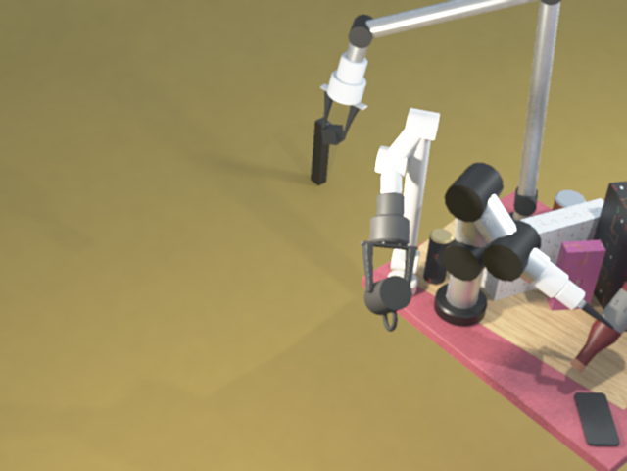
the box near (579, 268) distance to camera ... 8 ft
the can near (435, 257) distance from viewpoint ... 9 ft
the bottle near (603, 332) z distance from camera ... 8 ft
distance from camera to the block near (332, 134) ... 9 ft
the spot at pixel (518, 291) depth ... 9 ft
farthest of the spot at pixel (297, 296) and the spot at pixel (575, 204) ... The spot at pixel (297, 296)
